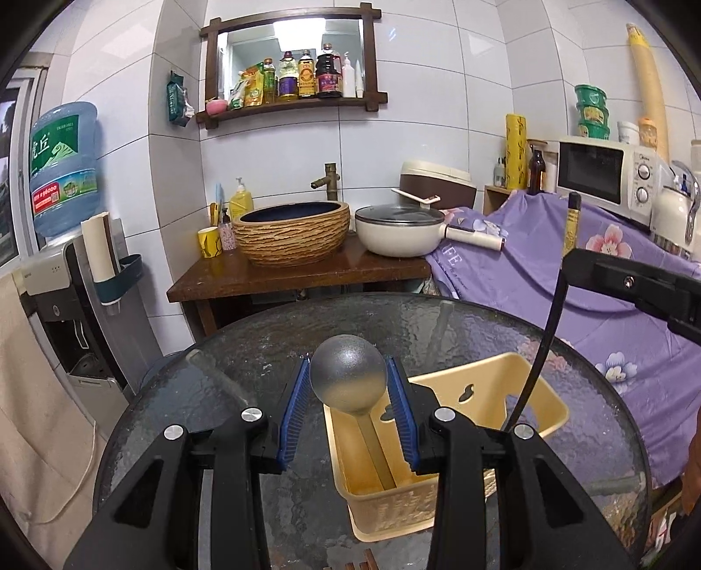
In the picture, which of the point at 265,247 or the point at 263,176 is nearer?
the point at 265,247

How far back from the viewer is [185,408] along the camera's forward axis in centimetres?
31.2

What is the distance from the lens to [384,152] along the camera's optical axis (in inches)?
39.82

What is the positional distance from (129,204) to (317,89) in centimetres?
76.7

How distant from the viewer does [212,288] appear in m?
0.70

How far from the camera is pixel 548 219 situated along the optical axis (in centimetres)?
72.8

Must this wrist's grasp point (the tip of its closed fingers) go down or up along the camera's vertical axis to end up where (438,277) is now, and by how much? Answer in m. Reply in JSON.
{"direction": "up", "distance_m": 0.084}

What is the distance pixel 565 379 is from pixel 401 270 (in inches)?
20.45

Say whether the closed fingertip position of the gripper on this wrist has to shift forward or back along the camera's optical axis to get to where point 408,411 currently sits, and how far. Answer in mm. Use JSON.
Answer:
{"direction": "back", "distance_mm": 47}

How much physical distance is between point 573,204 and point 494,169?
1278mm

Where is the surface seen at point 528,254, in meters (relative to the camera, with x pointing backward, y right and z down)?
(-0.695, 0.552, -0.125)

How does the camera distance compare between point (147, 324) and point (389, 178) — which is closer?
point (147, 324)

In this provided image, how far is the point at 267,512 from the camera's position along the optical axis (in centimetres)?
19.3

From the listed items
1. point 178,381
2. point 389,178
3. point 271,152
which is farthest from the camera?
point 389,178

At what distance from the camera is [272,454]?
64 millimetres

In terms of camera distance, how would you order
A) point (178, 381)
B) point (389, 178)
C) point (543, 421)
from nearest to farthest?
point (543, 421)
point (178, 381)
point (389, 178)

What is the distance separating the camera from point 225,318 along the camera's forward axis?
85.0 centimetres

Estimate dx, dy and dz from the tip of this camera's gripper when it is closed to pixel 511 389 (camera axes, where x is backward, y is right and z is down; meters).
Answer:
(-0.033, 0.120, 0.035)

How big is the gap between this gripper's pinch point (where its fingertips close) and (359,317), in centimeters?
39.3

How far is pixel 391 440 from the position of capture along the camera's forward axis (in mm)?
177

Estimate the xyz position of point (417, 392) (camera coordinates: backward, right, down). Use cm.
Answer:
(-9.2, 2.5, 3.6)

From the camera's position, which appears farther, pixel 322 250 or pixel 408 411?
pixel 322 250

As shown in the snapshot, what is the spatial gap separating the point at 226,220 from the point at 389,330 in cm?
78.5

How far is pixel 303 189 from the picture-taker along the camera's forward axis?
3.414ft

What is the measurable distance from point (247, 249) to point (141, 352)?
20.97 inches

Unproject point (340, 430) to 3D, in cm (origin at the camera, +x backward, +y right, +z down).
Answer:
(-14.5, -0.6, 8.1)

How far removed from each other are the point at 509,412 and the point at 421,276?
0.62 meters
